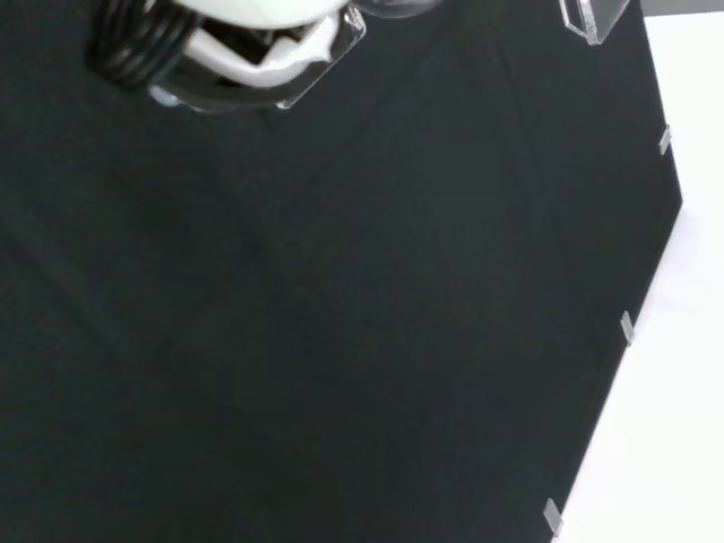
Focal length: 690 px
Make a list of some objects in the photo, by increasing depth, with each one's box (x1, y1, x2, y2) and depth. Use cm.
- clear tape piece: [543, 499, 563, 537]; 71.1 cm
- clear tape piece: [620, 311, 635, 346]; 85.3 cm
- clear tape piece: [658, 126, 672, 156]; 93.9 cm

